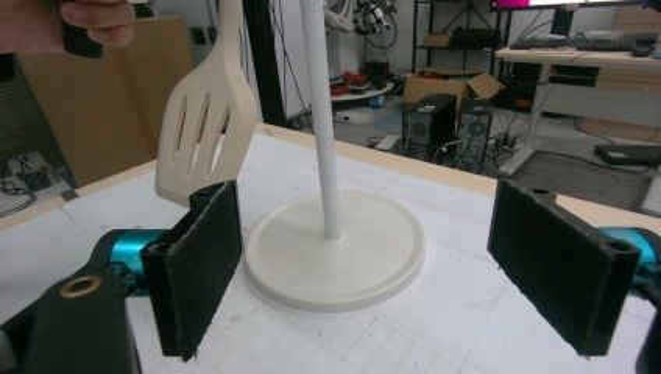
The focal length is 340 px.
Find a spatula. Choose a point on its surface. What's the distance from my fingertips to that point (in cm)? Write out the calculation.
Where the fingertips would meet: at (357, 206), depth ≈ 11.2 cm
Spatula: at (209, 108), depth ≈ 20.0 cm
Ahead = object depth - fingertip depth = 20.0 - 11.2 = 8.8 cm
Right of the fingertips ≈ -8.0 cm
Down from the fingertips ≈ -5.3 cm
Total distance = √(ahead² + right² + down²) = √(8.8² + (-8.0)² + (-5.3)²) = 13.0 cm
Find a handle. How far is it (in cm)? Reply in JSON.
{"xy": [81, 45], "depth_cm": 24.8}
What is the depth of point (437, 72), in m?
2.855
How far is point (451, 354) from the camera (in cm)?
27.1
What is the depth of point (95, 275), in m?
0.060
